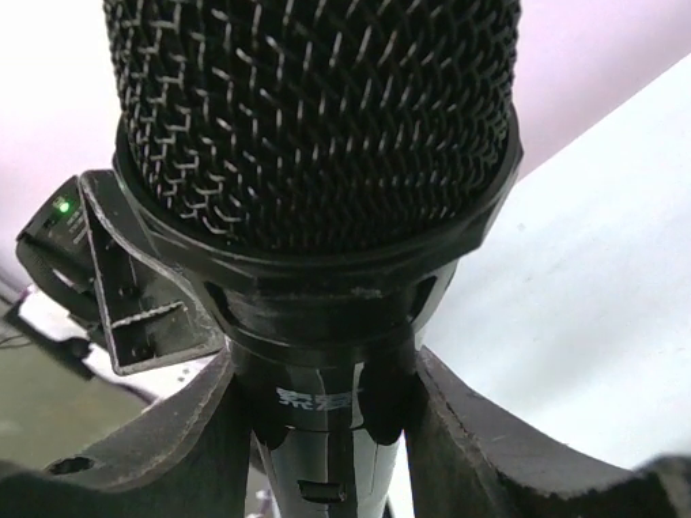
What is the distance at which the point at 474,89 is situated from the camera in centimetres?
7.9

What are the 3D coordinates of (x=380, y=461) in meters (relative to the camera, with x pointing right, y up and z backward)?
(0.008, -0.048, -0.137)

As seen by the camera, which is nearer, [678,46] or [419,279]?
[419,279]

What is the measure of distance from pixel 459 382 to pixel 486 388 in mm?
492

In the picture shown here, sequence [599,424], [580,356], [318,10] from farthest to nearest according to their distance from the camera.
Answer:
1. [580,356]
2. [599,424]
3. [318,10]

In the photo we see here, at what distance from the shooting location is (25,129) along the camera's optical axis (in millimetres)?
687

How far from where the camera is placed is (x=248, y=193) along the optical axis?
8.1 cm

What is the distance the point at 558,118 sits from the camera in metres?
0.824

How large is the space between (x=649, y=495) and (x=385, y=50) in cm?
5.5

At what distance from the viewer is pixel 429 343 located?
26.72 inches

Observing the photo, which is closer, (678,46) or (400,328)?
(400,328)

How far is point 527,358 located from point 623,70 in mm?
468

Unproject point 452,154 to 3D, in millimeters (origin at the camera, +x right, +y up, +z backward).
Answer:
(15, 15, -83)

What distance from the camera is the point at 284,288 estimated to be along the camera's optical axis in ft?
0.285

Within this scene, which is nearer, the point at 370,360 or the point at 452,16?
the point at 452,16

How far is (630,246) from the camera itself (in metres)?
0.589

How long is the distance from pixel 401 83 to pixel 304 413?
0.227 feet

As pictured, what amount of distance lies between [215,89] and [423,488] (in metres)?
0.079

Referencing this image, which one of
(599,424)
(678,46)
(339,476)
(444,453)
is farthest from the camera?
(678,46)

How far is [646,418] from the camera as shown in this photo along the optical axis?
18.03 inches

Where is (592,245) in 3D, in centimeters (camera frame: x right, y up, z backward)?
(26.0, 1.4, -62.3)

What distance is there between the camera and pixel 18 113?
26.68 inches

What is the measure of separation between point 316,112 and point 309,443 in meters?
0.076
